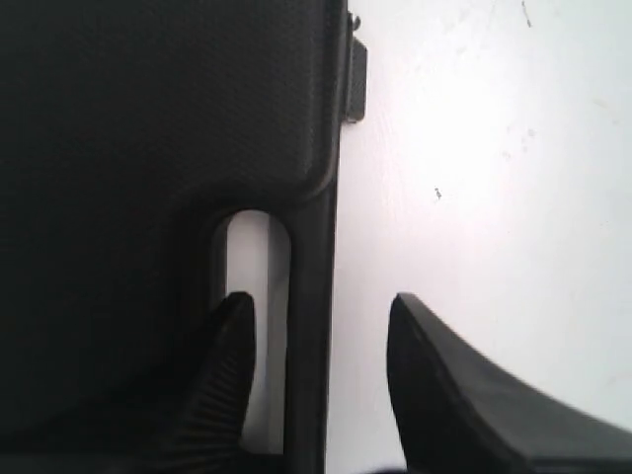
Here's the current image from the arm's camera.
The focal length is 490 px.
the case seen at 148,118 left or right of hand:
left
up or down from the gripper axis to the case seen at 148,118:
up
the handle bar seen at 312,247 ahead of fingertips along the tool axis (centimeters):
3.8
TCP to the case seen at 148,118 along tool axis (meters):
0.033
